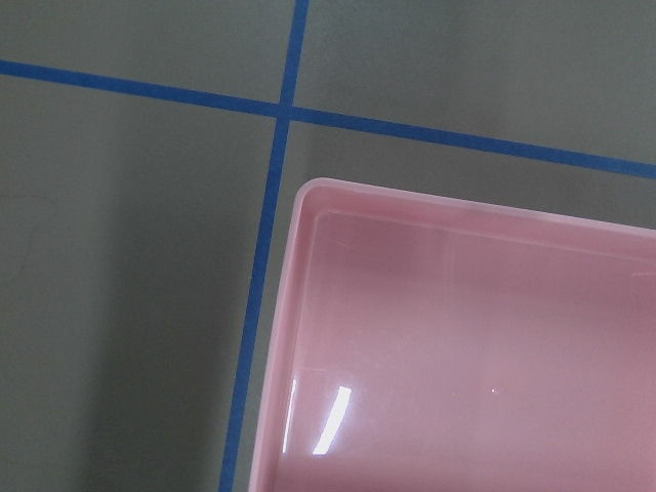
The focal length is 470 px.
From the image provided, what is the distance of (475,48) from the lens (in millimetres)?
347

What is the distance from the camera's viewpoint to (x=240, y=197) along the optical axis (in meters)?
0.345

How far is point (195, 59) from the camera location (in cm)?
34.3

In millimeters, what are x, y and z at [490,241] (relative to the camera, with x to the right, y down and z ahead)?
(116, -2, 341)

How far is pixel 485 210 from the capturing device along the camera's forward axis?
0.817 ft

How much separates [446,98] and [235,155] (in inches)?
6.28

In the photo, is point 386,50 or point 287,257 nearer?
point 287,257

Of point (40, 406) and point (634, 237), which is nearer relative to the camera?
point (634, 237)

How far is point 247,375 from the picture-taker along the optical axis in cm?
34.7

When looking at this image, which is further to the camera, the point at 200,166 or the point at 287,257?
the point at 200,166

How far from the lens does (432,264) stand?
343mm

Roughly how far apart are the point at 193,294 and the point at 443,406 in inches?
7.86

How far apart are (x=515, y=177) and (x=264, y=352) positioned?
22.4cm

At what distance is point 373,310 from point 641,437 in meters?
0.221

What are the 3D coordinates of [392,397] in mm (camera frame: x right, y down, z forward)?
(46, 111, 345)

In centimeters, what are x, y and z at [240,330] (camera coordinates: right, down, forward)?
(-6.5, 6.3, 34.7)

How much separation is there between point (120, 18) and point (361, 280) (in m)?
0.257

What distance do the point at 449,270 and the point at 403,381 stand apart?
0.088 metres

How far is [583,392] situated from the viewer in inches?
13.68

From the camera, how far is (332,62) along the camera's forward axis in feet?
1.132

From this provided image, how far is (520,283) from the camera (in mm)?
346
